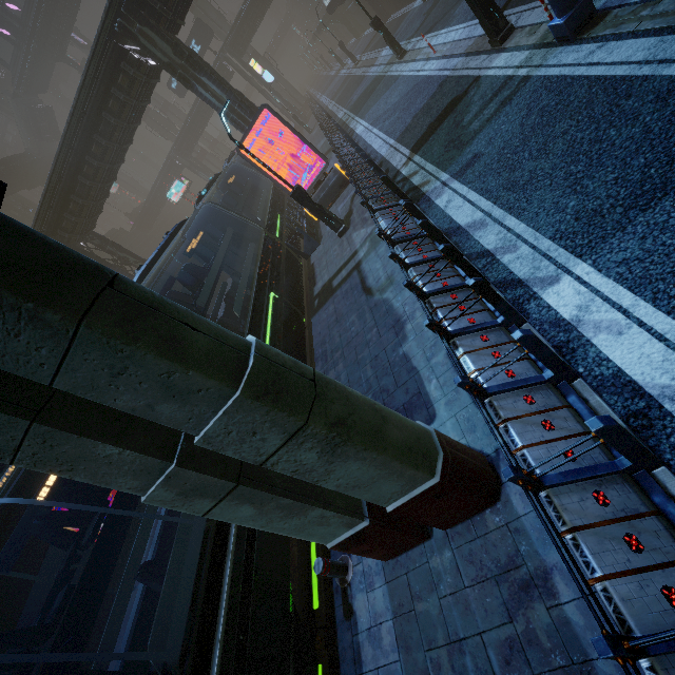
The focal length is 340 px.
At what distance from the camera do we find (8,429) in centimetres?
264

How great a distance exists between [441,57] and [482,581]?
60.1 ft

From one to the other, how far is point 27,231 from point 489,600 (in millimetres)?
5515

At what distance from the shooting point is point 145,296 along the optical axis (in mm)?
2492

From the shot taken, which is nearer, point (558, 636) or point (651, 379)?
point (558, 636)

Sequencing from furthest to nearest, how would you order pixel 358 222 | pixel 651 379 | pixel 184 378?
1. pixel 358 222
2. pixel 651 379
3. pixel 184 378

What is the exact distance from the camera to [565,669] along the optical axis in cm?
313

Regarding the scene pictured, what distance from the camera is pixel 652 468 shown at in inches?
128

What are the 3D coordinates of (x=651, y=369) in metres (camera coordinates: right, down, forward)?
(3.43, 0.35, 3.69)

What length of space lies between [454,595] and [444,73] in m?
16.4

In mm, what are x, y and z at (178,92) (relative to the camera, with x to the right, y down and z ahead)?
(-18474, -28540, 39281)

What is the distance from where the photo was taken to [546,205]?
19.5 feet

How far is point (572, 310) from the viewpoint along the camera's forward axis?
15.4 feet

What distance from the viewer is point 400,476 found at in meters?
3.60

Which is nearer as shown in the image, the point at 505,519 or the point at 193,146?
the point at 505,519

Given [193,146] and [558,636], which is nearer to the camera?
[558,636]

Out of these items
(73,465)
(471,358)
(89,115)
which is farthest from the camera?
(89,115)

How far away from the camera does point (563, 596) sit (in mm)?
3381

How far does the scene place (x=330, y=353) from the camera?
959 cm

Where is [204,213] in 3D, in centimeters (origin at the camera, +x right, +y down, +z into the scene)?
(-559, -520, 1415)

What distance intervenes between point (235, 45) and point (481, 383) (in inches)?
1999

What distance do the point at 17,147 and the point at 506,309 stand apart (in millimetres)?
108714

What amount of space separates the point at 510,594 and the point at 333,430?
2870 mm
